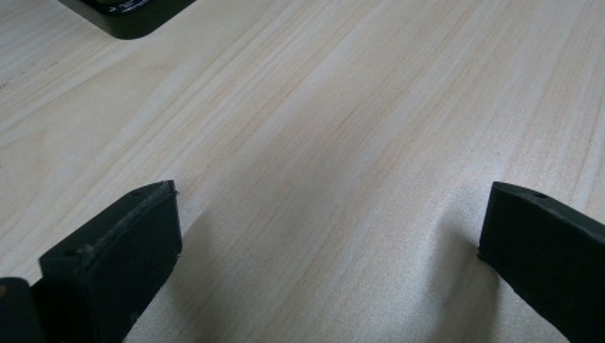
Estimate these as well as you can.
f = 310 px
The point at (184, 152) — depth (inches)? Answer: I'd estimate 4.6 inches.
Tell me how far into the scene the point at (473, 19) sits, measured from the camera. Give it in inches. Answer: I'd say 5.9 inches.
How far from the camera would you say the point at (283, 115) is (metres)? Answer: Roughly 0.124 metres from the viewpoint.
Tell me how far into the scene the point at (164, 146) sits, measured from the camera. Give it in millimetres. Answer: I'd say 117 millimetres.
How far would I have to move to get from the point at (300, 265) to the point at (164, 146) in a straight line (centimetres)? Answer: Just about 6.7 centimetres.
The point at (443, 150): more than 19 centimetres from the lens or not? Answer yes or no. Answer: No
